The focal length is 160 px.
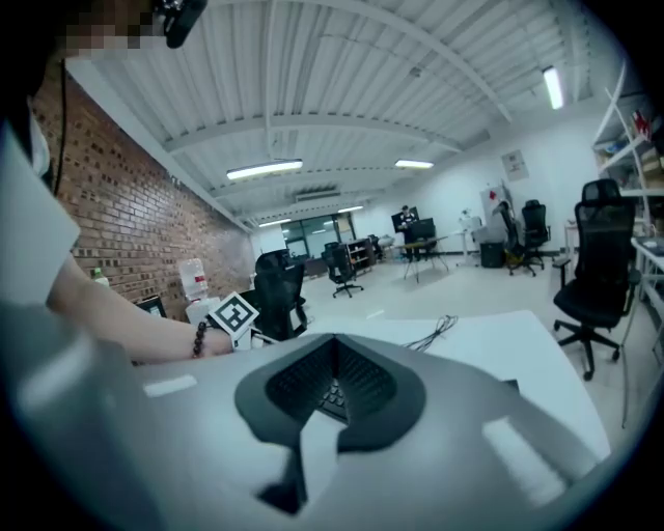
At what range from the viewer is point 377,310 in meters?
2.17

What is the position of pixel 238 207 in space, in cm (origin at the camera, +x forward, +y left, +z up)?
(391.4, 273.0, 147.1)

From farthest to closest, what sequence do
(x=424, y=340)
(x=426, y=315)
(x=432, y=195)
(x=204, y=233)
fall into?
(x=432, y=195), (x=204, y=233), (x=426, y=315), (x=424, y=340)

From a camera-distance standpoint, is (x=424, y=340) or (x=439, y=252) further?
(x=439, y=252)

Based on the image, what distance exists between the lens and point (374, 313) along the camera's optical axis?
210.3 centimetres

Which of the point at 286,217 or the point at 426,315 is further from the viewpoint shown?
the point at 286,217

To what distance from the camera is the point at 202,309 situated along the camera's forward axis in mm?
1174

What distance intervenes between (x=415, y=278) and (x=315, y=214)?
332.5 cm

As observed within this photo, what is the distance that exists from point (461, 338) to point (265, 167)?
104.29 inches

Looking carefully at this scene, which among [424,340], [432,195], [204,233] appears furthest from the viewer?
[432,195]

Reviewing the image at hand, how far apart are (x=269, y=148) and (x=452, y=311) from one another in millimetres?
3241

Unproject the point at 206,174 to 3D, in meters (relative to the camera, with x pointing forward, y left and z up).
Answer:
(2.142, 2.286, 1.527)

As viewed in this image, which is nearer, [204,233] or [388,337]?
[388,337]

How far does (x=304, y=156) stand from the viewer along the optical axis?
8.776ft

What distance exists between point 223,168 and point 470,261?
17.079 ft

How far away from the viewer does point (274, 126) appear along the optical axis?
4.983 feet

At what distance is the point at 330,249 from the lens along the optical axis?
2.94 meters

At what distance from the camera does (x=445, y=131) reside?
226.3 cm

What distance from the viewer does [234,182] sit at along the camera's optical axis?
2.76m

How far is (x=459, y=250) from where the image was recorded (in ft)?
11.64

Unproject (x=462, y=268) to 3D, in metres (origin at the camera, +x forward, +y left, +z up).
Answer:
(2.669, -2.592, -0.169)

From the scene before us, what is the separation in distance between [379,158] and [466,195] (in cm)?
233.0

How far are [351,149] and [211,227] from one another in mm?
3063
